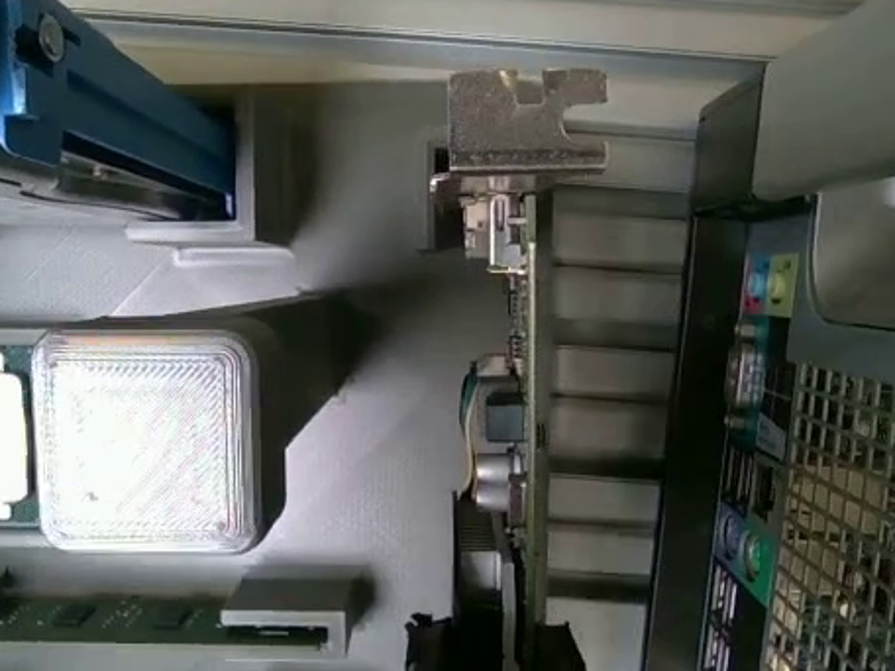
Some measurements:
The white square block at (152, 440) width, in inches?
1.1 inches
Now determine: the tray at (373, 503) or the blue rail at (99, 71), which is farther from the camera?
the tray
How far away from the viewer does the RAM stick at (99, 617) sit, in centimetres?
23.4 centimetres
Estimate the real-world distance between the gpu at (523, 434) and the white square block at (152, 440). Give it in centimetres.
6.4 centimetres
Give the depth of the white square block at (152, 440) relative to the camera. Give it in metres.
0.091 metres
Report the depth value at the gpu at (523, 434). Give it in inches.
5.2 inches
